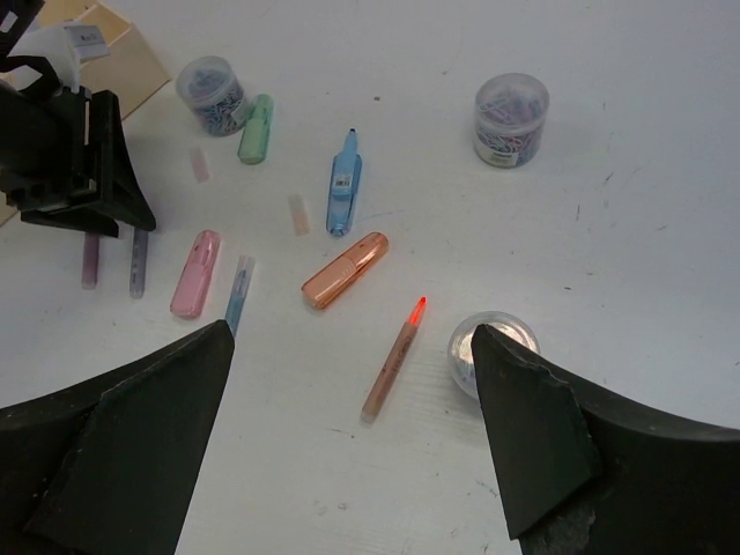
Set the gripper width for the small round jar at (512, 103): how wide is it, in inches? About 2.1 in
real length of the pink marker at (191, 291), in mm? About 85 mm
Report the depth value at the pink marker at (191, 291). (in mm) About 401 mm
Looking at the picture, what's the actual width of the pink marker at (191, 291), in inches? About 1.1 in
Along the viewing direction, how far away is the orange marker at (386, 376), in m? About 0.346 m
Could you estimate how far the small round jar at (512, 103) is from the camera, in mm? About 367 mm
